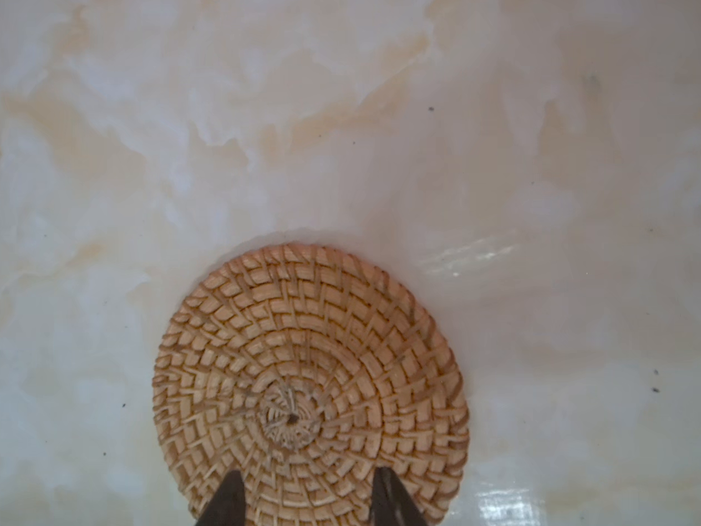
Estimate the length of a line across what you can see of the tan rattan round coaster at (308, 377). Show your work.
Real size ≈ 10.5 cm
Edges: (184, 494), (434, 323)
Size in the image = √((434 − 184)² + (494 − 323)²) = 303 px
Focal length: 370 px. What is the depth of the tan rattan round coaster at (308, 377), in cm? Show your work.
Depth = focal length × real size / size in the image = 370 × 10.5 / 303 = 12.8 cm
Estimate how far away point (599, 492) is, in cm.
11.3
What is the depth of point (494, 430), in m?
0.118
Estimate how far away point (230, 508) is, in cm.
7.9
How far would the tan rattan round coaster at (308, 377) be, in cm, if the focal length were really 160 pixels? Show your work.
Depth = focal length × real size / size in the image = 160 × 10.5 / 303 = 5.5 cm
